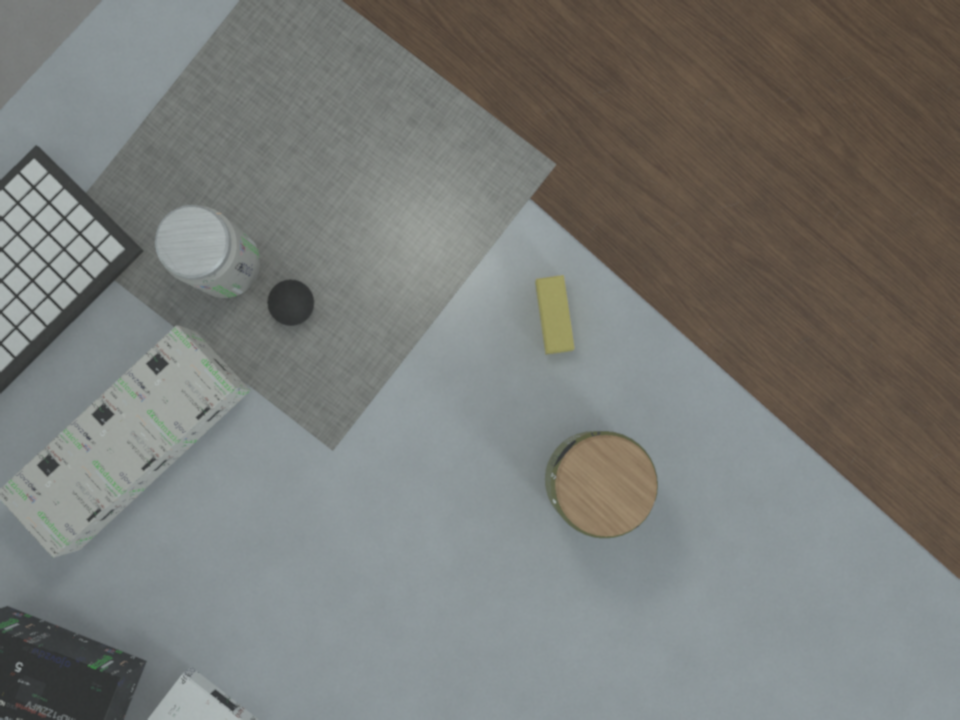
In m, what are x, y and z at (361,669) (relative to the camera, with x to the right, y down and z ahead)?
(-0.101, 0.264, 1.068)

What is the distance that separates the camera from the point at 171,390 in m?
1.013

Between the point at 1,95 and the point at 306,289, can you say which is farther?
the point at 1,95

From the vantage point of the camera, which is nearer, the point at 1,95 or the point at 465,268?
the point at 465,268

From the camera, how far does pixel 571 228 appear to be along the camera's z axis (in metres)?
1.908

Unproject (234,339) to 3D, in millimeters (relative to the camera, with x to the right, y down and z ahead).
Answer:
(-213, -18, 1084)

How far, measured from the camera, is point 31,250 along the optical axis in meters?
1.075

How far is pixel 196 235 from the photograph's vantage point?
96.0 cm

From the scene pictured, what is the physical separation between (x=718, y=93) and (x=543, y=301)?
984 mm

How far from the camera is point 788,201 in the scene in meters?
1.909

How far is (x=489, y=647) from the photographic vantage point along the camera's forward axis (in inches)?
42.06

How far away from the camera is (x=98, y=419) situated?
1012 millimetres

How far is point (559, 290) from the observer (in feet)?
3.471

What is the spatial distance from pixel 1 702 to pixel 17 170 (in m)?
0.444

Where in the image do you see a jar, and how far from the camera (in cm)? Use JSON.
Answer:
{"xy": [207, 251], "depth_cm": 95.9}

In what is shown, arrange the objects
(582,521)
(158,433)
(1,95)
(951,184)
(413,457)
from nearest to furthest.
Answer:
(582,521)
(158,433)
(413,457)
(1,95)
(951,184)

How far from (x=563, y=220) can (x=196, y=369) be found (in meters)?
0.989

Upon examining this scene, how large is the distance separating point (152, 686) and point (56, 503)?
0.185 m

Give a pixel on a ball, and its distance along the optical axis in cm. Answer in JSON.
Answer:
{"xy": [290, 302], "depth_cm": 104.5}
